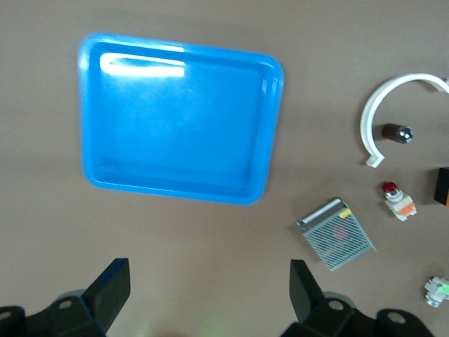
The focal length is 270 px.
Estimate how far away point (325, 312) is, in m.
0.10
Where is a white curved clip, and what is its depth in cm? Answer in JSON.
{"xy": [376, 98], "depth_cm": 47.1}
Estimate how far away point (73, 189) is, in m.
0.53
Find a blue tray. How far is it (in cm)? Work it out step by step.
Position in the image: (179, 116)
Endpoints: (81, 108), (274, 132)
Size in pixels = sqrt((274 - 81)^2 + (132 - 108)^2) = 194 px
Real size ≈ 33.8 cm
Distance = focal length * real size / size in pixels = 270 * 33.8 / 194 = 47.0 cm
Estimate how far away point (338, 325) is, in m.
0.09
